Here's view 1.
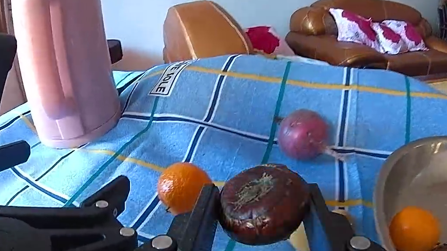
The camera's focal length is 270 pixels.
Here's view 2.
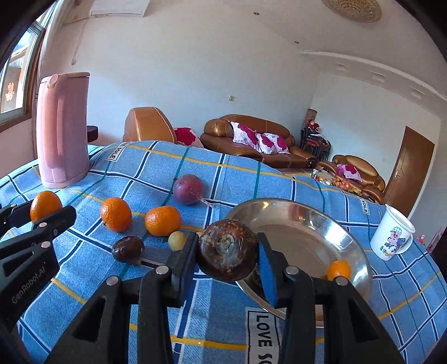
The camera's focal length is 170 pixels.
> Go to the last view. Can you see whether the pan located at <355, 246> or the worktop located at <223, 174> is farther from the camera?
The worktop.
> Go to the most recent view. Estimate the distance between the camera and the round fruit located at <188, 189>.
Approx. 26.9 centimetres.
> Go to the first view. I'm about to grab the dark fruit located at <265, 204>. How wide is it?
Approx. 3.5 centimetres.
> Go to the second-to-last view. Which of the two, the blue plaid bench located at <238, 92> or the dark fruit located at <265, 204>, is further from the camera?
The blue plaid bench.
